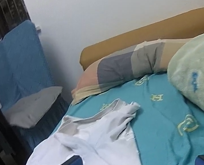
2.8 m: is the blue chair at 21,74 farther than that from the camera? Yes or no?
no
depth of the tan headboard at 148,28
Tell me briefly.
Its depth is about 1.17 m.
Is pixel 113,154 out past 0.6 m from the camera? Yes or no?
no
